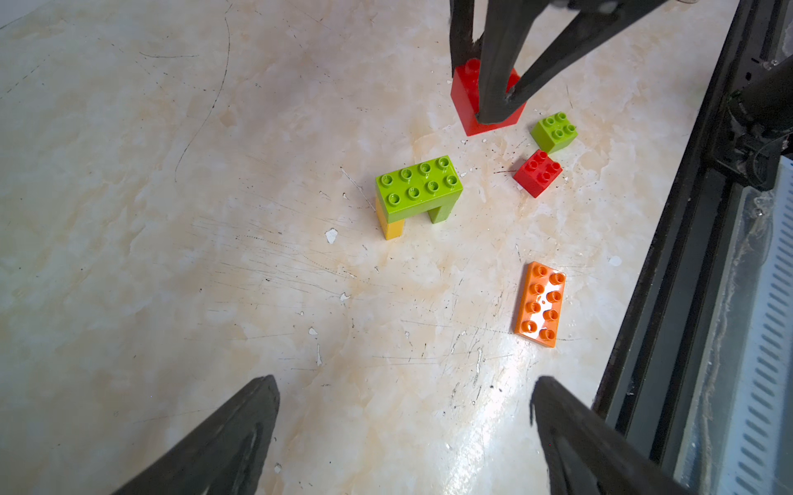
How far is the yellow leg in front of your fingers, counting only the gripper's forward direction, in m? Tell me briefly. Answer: 0.155 metres more.
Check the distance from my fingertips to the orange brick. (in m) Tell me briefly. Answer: About 0.192 metres straight-line.
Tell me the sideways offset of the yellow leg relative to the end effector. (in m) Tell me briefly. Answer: Best guess: 0.006 metres to the left.
